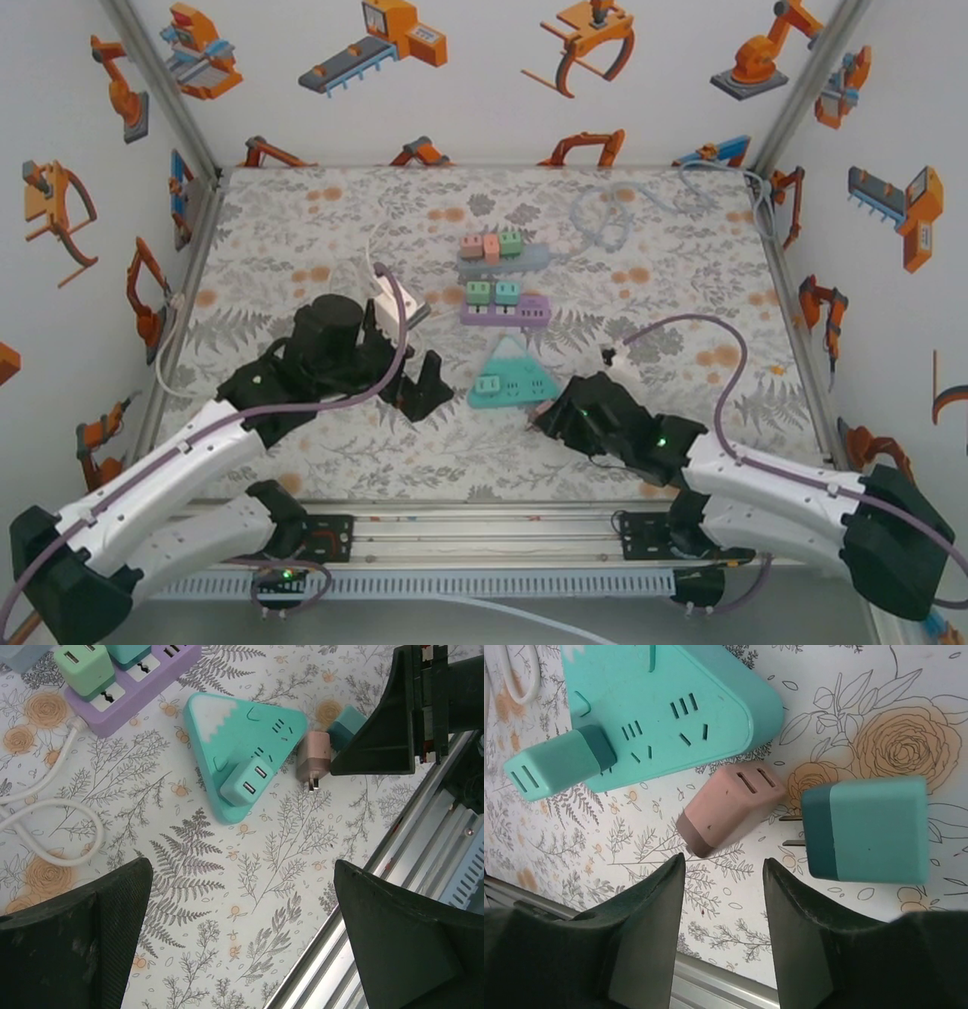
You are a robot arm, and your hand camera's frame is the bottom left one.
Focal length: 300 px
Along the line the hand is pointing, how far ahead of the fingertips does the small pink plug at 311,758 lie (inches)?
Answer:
7.1in.
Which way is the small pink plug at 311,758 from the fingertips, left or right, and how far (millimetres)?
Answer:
74mm to the right.
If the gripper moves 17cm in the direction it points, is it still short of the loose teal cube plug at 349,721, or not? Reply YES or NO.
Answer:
YES.
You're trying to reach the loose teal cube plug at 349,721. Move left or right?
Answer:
Right.
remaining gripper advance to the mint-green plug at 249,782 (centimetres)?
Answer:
11.5cm.
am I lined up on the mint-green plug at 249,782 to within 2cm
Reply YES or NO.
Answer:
NO.
